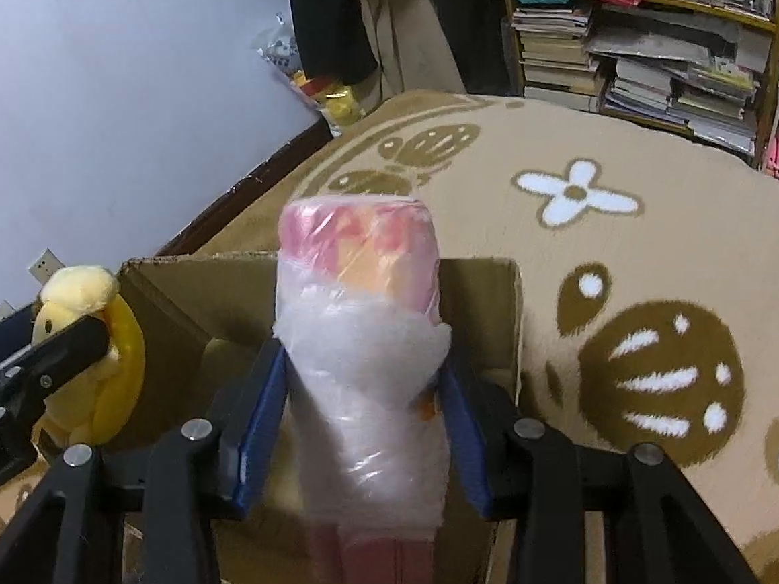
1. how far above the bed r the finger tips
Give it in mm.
126
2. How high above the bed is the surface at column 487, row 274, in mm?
105
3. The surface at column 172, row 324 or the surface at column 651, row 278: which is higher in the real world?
surface at column 172, row 324
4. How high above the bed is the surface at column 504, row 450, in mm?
153
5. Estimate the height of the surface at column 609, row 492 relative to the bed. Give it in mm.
150
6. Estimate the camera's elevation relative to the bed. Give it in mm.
237
